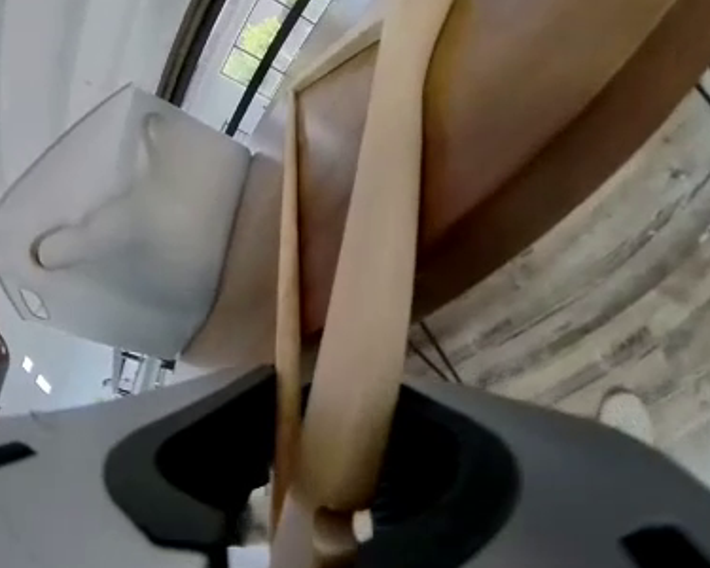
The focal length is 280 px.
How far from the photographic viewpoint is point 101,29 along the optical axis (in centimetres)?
214.7

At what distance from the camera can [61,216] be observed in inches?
7.55

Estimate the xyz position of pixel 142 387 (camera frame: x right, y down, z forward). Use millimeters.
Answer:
(-1028, 570, 1201)

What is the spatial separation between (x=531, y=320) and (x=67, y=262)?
0.949 m

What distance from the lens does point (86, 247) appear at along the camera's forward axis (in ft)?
0.691

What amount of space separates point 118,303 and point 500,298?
88.8cm

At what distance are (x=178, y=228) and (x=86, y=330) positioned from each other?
178 millimetres

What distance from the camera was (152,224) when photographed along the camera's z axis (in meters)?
0.266

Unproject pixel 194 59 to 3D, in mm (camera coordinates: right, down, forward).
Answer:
(-395, -552, 498)

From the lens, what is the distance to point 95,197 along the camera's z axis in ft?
0.724

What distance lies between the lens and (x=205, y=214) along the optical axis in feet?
1.053

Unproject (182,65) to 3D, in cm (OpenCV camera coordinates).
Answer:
(-42.6, -53.8, 49.6)

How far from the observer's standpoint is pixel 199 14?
1.337 ft

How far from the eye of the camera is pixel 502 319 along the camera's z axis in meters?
0.807

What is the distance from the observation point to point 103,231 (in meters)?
0.223

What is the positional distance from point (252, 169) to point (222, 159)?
0.051 meters
